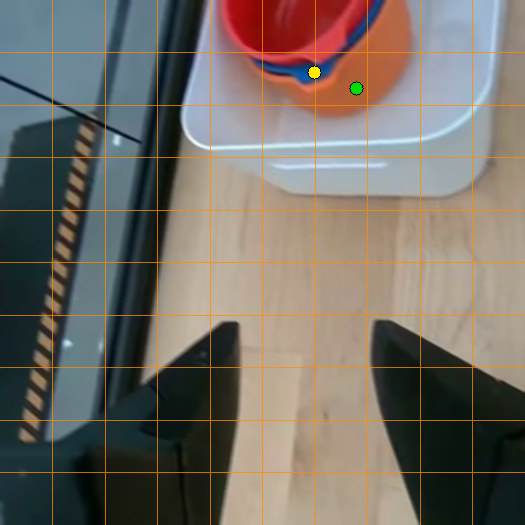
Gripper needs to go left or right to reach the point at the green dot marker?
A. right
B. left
A

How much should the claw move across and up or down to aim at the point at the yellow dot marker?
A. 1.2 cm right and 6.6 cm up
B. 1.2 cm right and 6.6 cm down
A

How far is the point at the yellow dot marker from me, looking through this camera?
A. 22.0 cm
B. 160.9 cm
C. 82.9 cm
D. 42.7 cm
A

